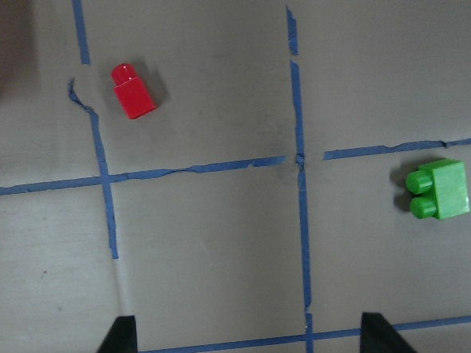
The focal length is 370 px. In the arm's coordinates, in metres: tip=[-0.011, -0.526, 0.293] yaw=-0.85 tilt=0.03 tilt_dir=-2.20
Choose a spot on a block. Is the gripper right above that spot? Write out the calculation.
Block: pixel (438, 185)
Where the gripper would land: (228, 207)
Offset right in the picture ≈ 0.242 m
Offset up in the picture ≈ 0.027 m
Picture right, in the arm's axes = (cos(yaw), sin(yaw)) = (cos(-0.85), sin(-0.85)) = (0.660, -0.751)
Picture up, in the arm's axes = (-sin(yaw), cos(yaw)) = (0.751, 0.660)
Move = offset right × picture right + offset up × picture up = 0.242 × (0.660, -0.751) + 0.027 × (0.751, 0.660) = (0.180, -0.164) m
Target = tip + move = (-0.011, -0.526) + (0.180, -0.164) = (0.169, -0.690) m
Distance to move = √(0.180² + (-0.164)²) = 0.244 m
Lined up (within 0.02 m)? 0.244 ≥ 0.02, so no
